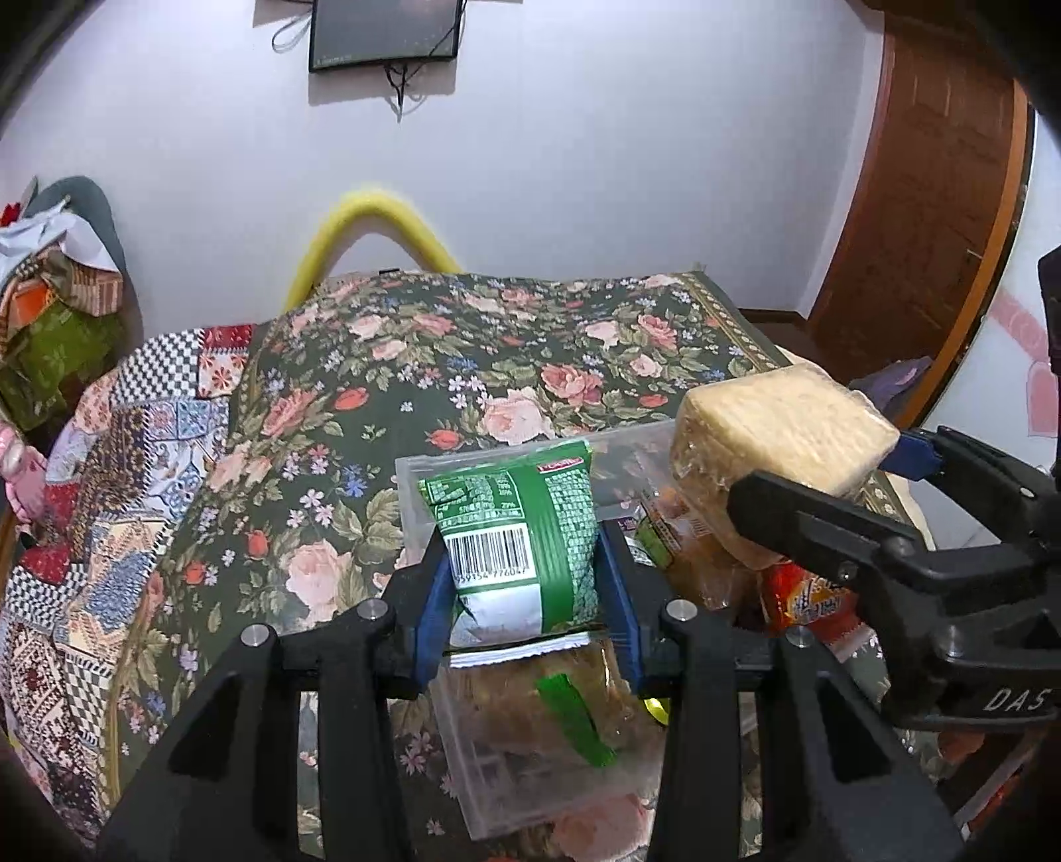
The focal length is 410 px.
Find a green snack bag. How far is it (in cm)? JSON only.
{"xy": [517, 525], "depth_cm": 10.4}
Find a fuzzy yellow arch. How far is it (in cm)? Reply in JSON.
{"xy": [363, 205], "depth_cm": 98.1}
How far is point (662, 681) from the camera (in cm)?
6.4
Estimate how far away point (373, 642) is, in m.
0.07
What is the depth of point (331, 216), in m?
0.98
